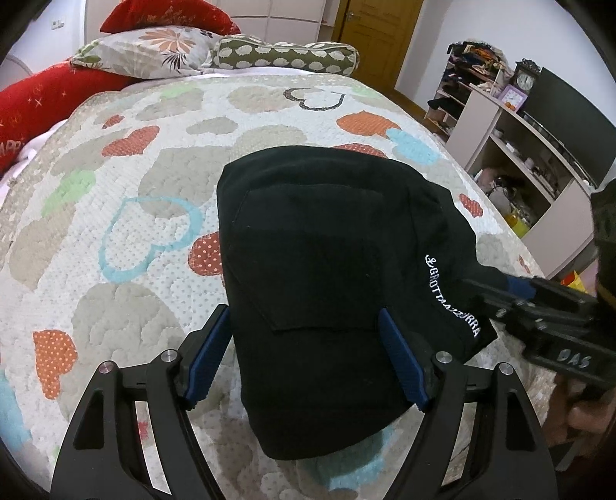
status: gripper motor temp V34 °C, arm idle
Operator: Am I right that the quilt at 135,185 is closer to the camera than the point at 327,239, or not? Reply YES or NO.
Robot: NO
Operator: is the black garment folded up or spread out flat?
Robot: It's folded up into a compact bundle.
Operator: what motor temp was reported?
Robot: V34 °C
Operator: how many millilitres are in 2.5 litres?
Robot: There are 2500 millilitres in 2.5 litres.
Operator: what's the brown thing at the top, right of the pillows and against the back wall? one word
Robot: Door
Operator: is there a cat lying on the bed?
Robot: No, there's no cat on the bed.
